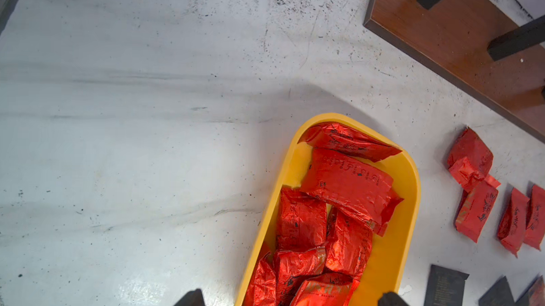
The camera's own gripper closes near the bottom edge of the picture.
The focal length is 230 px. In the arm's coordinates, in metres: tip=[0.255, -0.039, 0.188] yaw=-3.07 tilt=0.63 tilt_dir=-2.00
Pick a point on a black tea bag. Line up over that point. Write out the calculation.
Black tea bag: at (445, 287)
Going straight down, the gripper lands at: (252, 248)
Gap right in the picture ≈ 0.308 m
Gap up in the picture ≈ -0.092 m
Picture right, in the arm's axes = (cos(yaw), sin(yaw)) = (cos(-3.07), sin(-3.07)) = (-0.997, -0.072)
Picture up, in the arm's axes = (-sin(yaw), cos(yaw)) = (0.072, -0.997)
Move = gap right · picture right + gap up · picture up = 0.308 · (-0.997, -0.072) + (-0.092) · (0.072, -0.997) = (-0.314, 0.070) m
Target = tip + move = (0.255, -0.039) + (-0.314, 0.070) = (-0.059, 0.031) m
Distance to move = √((-0.314)² + 0.070²) = 0.322 m
Already lined up (within 0.02 m)? 0.322 ≥ 0.02, so no
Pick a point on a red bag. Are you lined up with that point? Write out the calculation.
Red bag: at (328, 135)
Going straight down, the gripper lands at: (252, 248)
Gap right in the picture ≈ 0.076 m
Gap up in the picture ≈ 0.099 m
Picture right, in the arm's axes = (cos(yaw), sin(yaw)) = (cos(-3.07), sin(-3.07)) = (-0.997, -0.072)
Picture up, in the arm's axes = (-sin(yaw), cos(yaw)) = (0.072, -0.997)
Move = gap right · picture right + gap up · picture up = 0.076 · (-0.997, -0.072) + 0.099 · (0.072, -0.997) = (-0.069, -0.104) m
Target = tip + move = (0.255, -0.039) + (-0.069, -0.104) = (0.186, -0.143) m
Distance to move = √((-0.069)² + (-0.104)²) = 0.125 m
Lined up (within 0.02 m)? 0.125 ≥ 0.02, so no
